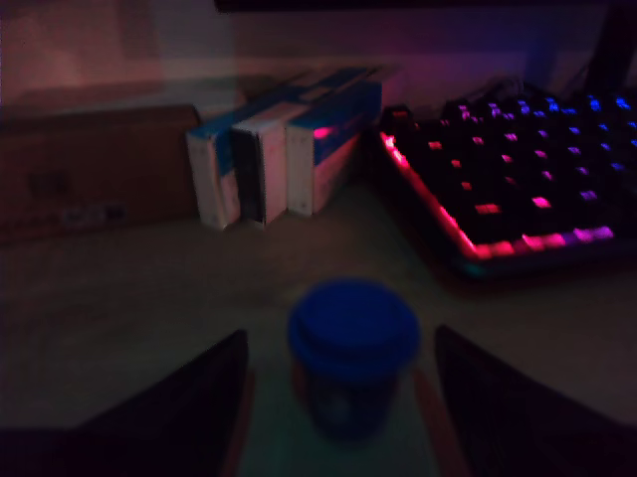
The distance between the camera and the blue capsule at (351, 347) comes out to 11 centimetres.
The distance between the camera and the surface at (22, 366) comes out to 16 centimetres.
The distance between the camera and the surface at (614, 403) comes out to 15 centimetres.
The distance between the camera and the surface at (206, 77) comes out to 29 centimetres.
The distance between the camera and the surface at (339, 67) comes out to 31 centimetres.
